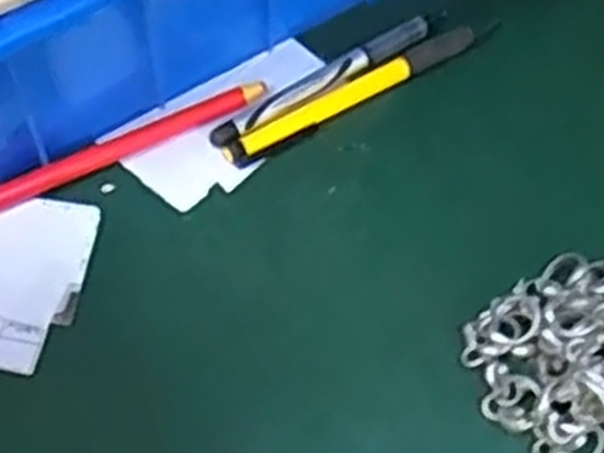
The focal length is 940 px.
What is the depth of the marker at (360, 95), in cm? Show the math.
Edges: (227, 157), (473, 30)
Physical size parallel to the image plane ≈ 11.9 cm
Apparent size = √((473 - 227)² + (157 - 30)²) = 277 px
Depth = focal length × physical size / apparent size = 940 × 11.9 / 277 = 40.4 cm
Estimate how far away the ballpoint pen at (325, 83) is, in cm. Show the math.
Edges: (210, 141), (444, 14)
Physical size parallel to the image plane ≈ 11.5 cm
Apparent size = √((444 - 210)² + (141 - 14)²) = 266 px
Depth = focal length × physical size / apparent size = 940 × 11.5 / 266 = 40.6 cm
